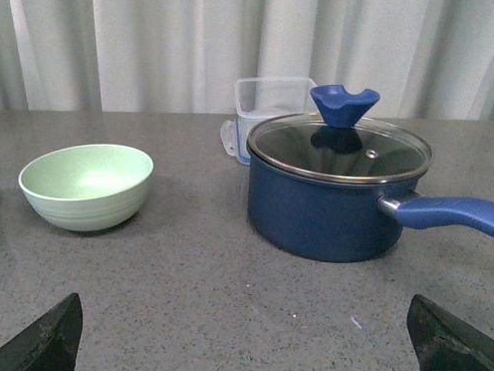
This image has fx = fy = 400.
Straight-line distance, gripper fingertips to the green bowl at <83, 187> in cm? About 39.8 cm from the green bowl.
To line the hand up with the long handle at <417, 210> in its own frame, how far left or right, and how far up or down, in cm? It's 15.0 cm right and 7.5 cm down.
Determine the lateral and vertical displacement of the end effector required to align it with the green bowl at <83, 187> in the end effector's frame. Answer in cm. Move the gripper 15.2 cm left and 13.6 cm down.
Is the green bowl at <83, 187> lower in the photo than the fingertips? No.
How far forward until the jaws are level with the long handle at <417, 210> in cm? Roughly 18.1 cm.
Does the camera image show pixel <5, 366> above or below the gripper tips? In the camera image, pixel <5, 366> is below the gripper tips.
